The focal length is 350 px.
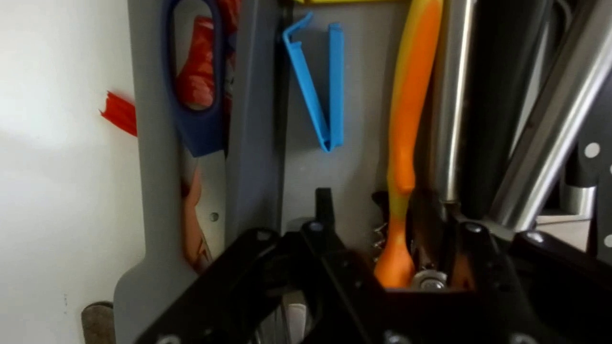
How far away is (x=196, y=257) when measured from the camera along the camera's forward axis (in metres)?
0.199

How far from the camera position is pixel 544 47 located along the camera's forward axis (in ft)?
0.474

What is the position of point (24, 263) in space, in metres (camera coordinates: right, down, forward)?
(-0.174, 0.055, 0.216)

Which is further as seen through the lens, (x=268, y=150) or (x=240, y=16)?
(x=268, y=150)

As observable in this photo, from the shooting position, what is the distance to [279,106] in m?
0.170

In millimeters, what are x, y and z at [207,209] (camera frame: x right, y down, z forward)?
(-53, 19, 184)

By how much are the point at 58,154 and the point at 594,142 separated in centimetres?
27.7

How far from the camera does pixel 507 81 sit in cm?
14.7

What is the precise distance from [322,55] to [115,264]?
0.175 meters

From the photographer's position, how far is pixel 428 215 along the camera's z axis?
14.8cm

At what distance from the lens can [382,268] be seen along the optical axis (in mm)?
179

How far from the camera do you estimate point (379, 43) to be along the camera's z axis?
16.5 cm

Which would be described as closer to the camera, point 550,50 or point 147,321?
point 550,50

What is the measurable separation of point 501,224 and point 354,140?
0.077 metres

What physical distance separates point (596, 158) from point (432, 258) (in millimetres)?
101

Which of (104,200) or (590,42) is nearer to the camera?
(590,42)

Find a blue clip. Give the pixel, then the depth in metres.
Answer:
[337, 86], 0.158 metres

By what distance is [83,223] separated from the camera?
0.682ft
